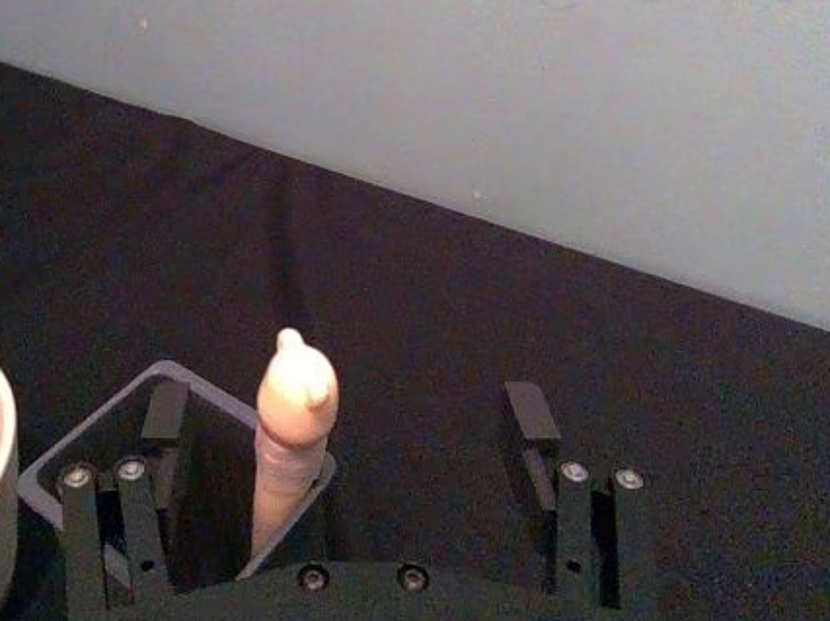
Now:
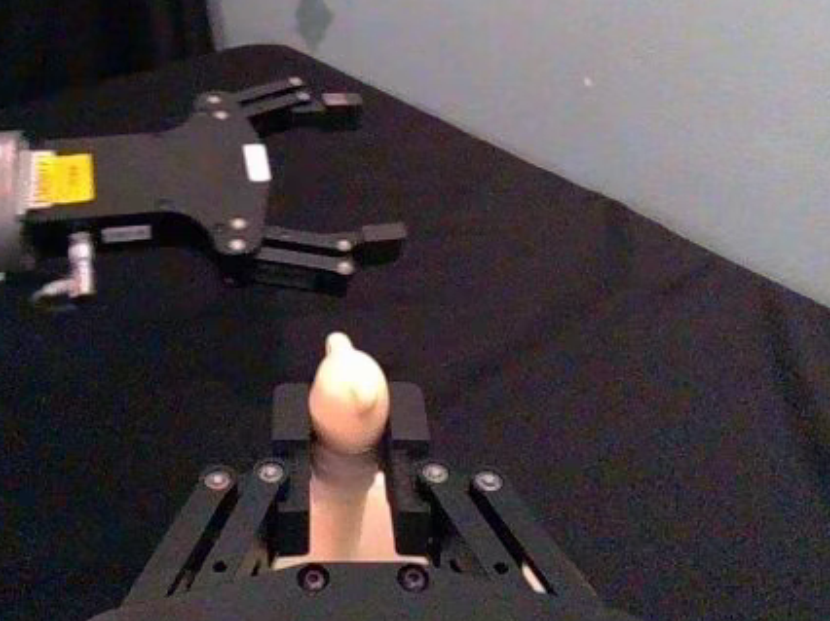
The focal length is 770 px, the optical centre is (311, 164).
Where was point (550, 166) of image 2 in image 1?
[141, 101]
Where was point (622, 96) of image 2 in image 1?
[169, 30]
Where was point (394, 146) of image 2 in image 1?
[5, 109]
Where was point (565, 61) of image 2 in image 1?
[126, 8]
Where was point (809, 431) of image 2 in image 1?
[287, 257]
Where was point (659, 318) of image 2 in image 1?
[198, 202]
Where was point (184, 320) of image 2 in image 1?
out of view
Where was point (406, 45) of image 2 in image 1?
[12, 16]
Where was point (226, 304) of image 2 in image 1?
out of view
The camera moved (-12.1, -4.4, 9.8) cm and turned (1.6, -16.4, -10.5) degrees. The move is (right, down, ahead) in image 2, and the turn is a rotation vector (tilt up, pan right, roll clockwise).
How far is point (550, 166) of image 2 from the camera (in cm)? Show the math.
Same point in image 1: (141, 101)
Lens distortion: small
With the camera's turn undone = (141, 101) rotated by (-1.6, 16.4, 10.5) degrees = (375, 114)
Shift in x = 375 - 550 = -175 px
Pixels from centre = 375 - 311 = 64 px
Depth = (focal length · move right - pixels from centre · move ahead) / shift = (770 · (-12.1) - 64 · 9.8) / (-175) = (-9317 - 627.2) / (-175) = -9944.2 / (-175) = 56.8 cm
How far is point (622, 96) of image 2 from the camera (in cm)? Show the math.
Same point in image 1: (169, 30)
Lens distortion: small
With the camera's turn undone = (169, 30) rotated by (-1.6, 16.4, 10.5) degrees = (415, 50)
Shift in x = 415 - 622 = -207 px
Pixels from centre = 415 - 311 = 104 px
Depth = (focal length · move right - pixels from centre · move ahead) / shift = (770 · (-12.1) - 104 · 9.8) / (-207) = (-9317 - 1019.2) / (-207) = -10336.2 / (-207) = 49.9 cm
